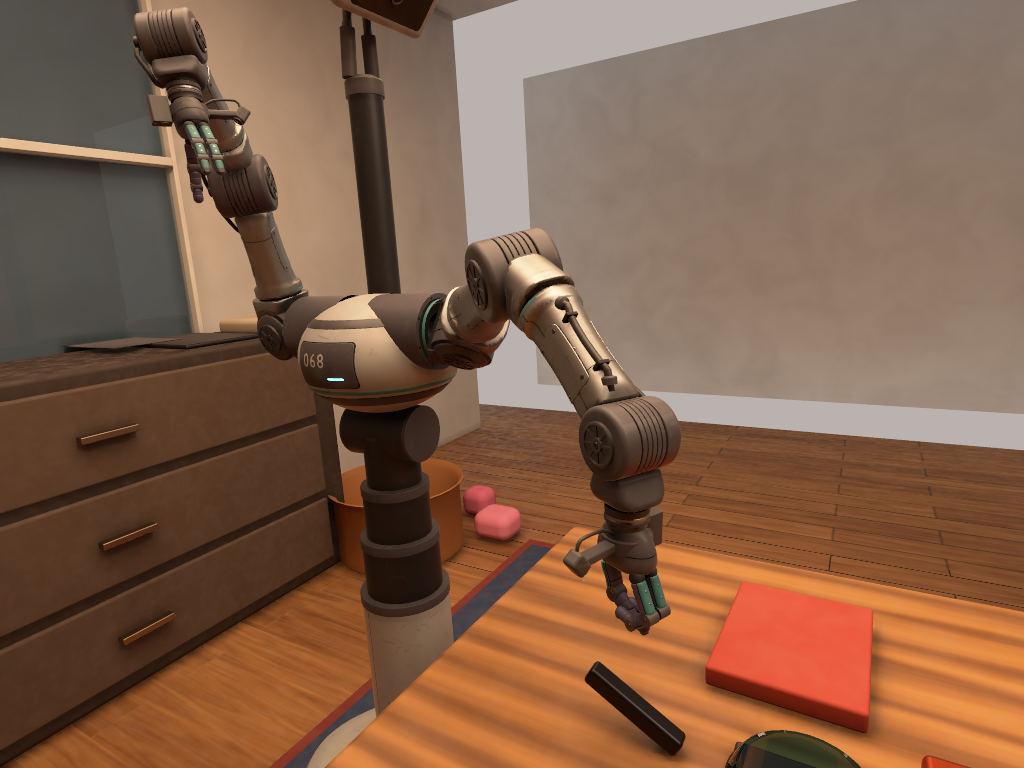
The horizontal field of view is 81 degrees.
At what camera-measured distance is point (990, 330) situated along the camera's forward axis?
3891 mm

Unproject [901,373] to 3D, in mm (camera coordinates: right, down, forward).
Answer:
(2732, -74, 4189)

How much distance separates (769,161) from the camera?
14.228 feet

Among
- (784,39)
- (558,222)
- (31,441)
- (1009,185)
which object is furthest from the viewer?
(558,222)

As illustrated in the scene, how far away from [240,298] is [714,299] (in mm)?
3511

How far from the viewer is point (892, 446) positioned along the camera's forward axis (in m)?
3.43

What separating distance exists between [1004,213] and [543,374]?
3.52 meters

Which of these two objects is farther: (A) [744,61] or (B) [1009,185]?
(A) [744,61]

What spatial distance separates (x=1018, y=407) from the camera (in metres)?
3.90

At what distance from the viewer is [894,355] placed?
418.8 cm

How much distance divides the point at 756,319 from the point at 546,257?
4439 mm

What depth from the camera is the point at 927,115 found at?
12.572ft

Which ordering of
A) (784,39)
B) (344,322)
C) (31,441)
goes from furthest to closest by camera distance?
1. (784,39)
2. (31,441)
3. (344,322)

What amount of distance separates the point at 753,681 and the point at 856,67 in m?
4.64

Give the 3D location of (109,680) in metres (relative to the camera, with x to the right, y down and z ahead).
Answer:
(-1.132, 0.834, 1.679)

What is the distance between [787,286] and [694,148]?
49.90 inches

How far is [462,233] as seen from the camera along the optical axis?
4011 millimetres

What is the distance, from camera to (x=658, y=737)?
51.1 cm

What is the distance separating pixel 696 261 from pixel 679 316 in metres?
0.46

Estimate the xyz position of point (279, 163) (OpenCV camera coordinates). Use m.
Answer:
(-1.071, -1.016, 2.751)

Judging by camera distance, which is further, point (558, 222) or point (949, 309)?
point (558, 222)

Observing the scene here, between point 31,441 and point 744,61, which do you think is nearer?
point 31,441

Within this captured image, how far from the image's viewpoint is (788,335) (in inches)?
177.43
